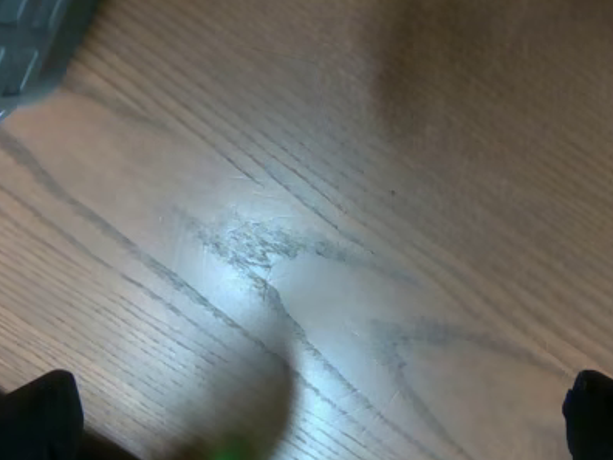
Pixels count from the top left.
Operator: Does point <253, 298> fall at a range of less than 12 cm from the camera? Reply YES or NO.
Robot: NO
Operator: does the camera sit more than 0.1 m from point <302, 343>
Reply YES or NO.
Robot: YES
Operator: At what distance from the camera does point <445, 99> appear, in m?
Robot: around 0.240 m
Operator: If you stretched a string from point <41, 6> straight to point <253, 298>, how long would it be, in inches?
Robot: around 6.5 in
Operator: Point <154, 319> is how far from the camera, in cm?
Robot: around 28.7 cm
